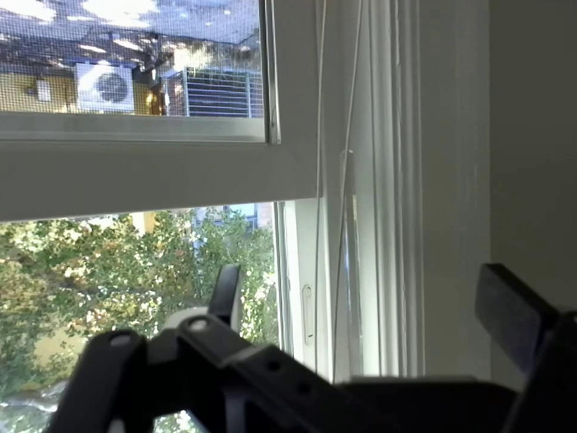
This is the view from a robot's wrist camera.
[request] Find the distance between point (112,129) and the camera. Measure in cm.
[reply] 26.9 cm
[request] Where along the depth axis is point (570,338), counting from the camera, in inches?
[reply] 4.3 in
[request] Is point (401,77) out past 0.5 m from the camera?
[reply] no
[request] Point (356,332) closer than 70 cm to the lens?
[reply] yes
